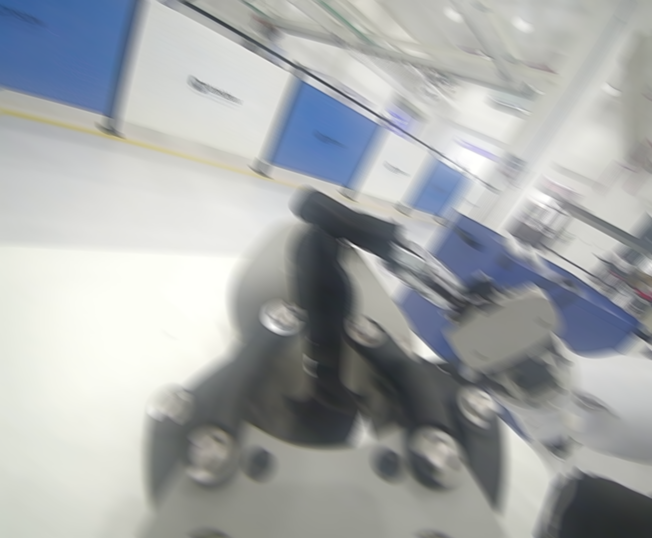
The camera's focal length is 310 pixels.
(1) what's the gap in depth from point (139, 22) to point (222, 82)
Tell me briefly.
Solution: Looks like 601 mm.
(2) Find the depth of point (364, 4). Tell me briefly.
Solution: Roughly 5640 mm.
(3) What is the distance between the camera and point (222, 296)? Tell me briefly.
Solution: Point (222, 296) sits about 486 mm away.
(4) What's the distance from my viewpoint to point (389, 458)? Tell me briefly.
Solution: It's about 66 mm away.
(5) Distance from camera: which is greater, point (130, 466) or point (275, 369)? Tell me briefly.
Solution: It would be point (130, 466).
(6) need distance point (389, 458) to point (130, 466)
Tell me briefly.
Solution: 284 mm or so.
